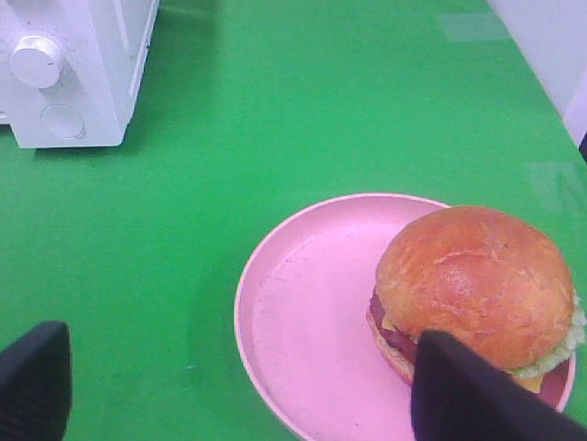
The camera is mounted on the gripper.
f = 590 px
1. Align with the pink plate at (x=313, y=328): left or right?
right
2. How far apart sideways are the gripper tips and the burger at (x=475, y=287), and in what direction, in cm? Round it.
right 11 centimeters
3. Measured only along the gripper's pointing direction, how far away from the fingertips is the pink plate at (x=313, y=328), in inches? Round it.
9 inches
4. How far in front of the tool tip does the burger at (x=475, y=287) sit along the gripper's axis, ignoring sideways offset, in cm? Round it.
15 centimeters
